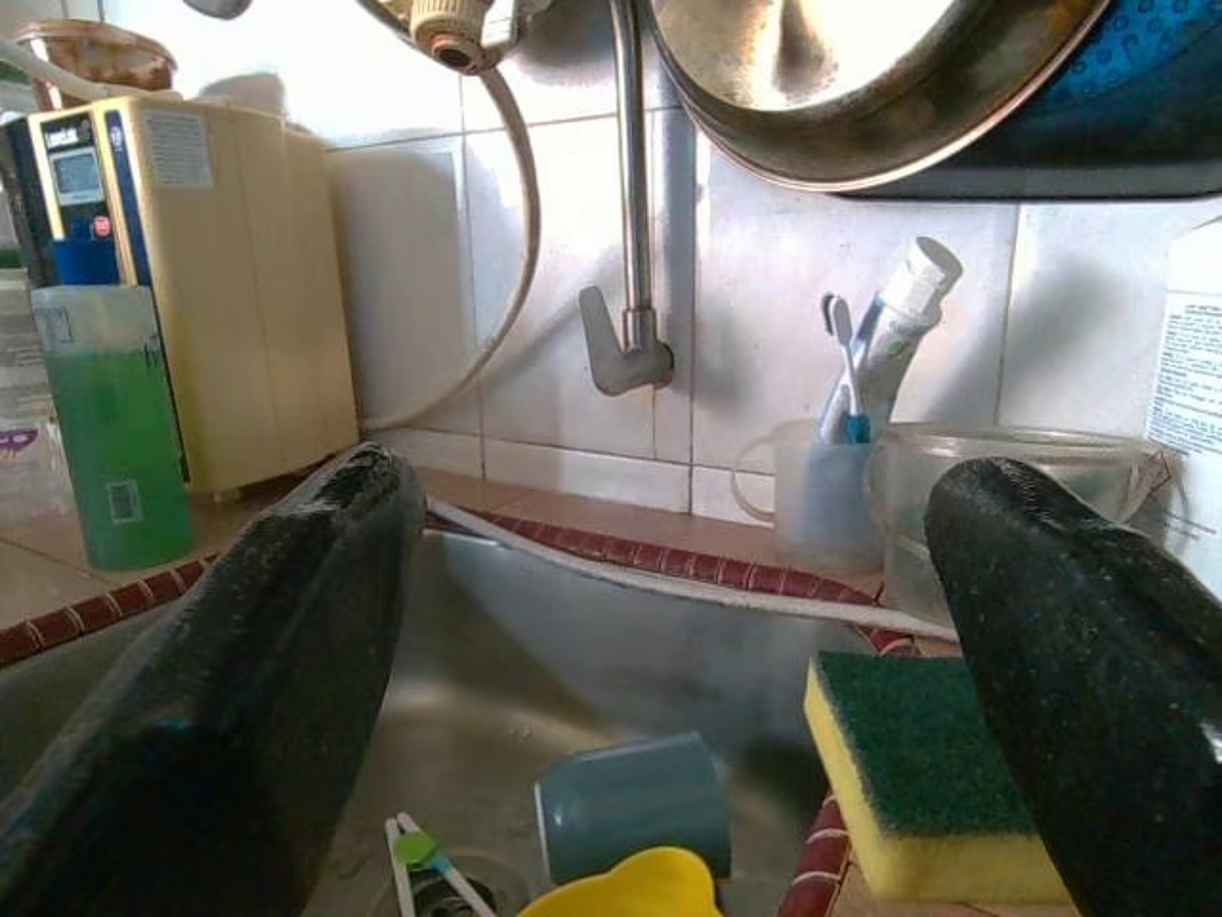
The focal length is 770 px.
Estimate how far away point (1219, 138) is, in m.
0.346
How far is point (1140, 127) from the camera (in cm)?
35.4
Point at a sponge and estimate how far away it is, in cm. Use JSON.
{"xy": [927, 793], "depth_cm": 24.0}
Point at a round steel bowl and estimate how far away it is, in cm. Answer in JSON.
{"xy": [825, 94], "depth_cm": 38.4}
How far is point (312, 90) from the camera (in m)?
0.663
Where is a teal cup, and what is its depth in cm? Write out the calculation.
Position in the image: (621, 801)
Opposite edges: (539, 816), (724, 803)
Apparent size = sqrt((724 - 539)**2 + (816 - 803)**2) = 185 px
Actual size ~ 9.8 cm
Distance = focal length * actual size / apparent size = 770 * 9.8 / 185 = 40.8 cm
